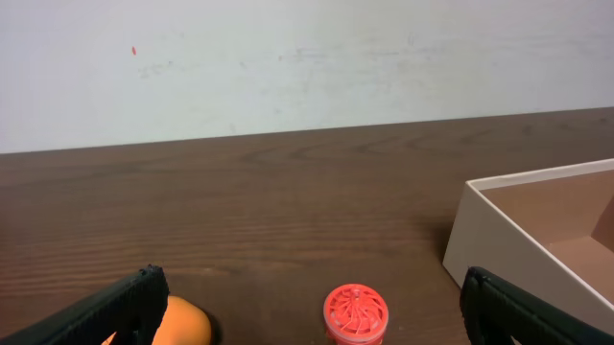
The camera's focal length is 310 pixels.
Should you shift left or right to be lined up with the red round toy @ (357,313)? right
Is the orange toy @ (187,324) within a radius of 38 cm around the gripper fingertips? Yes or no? yes
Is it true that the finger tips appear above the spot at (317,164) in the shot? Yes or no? no
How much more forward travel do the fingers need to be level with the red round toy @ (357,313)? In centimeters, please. 10.1
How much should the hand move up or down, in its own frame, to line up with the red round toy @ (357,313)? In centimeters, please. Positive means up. -13.6
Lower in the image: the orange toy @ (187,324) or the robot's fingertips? the orange toy @ (187,324)
